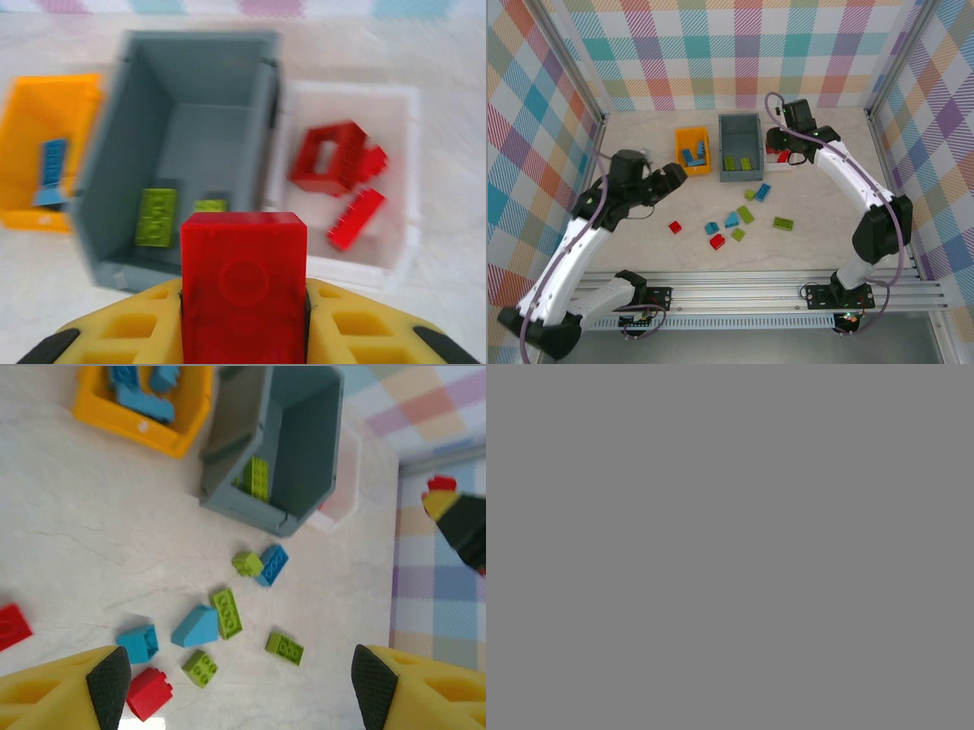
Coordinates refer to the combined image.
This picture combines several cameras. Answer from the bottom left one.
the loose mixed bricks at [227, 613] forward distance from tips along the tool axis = 0.26 metres.
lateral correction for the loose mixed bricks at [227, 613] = Left.
